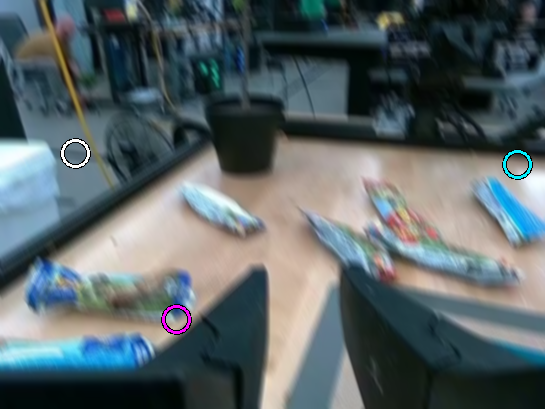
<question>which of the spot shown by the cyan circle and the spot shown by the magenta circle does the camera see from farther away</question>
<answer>the spot shown by the cyan circle</answer>
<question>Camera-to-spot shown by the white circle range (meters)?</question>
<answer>around 3.218 m</answer>
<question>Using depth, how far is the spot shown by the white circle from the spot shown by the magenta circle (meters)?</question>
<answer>around 3.320 m</answer>
